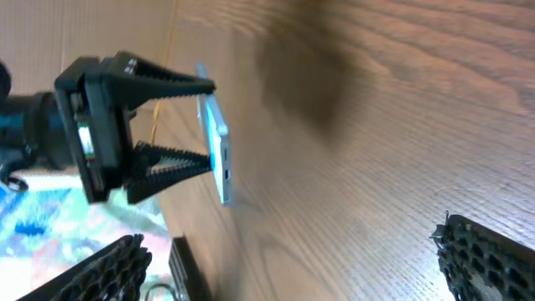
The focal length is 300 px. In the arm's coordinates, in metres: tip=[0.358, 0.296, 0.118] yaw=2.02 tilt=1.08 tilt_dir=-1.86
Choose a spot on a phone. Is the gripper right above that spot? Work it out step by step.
Phone: pixel (213, 124)
Going straight down, the gripper lands at: (465, 231)
Error right in the image ≈ -0.113 m
Error up in the image ≈ 0.069 m
Image right, in the arm's axes = (cos(yaw), sin(yaw)) = (cos(2.02), sin(2.02)) = (-0.434, 0.901)
Image up, in the arm's axes = (-sin(yaw), cos(yaw)) = (-0.901, -0.434)
Move = error right · image right + error up · image up = -0.113 · (-0.434, 0.901) + 0.069 · (-0.901, -0.434) = (-0.013, -0.132) m
Target = tip + move = (0.358, 0.296) + (-0.013, -0.132) = (0.345, 0.164) m
Length of the move = √((-0.013)² + (-0.132)²) = 0.133 m
Lined up (within 0.02 m)? 0.133 ≥ 0.02, so no
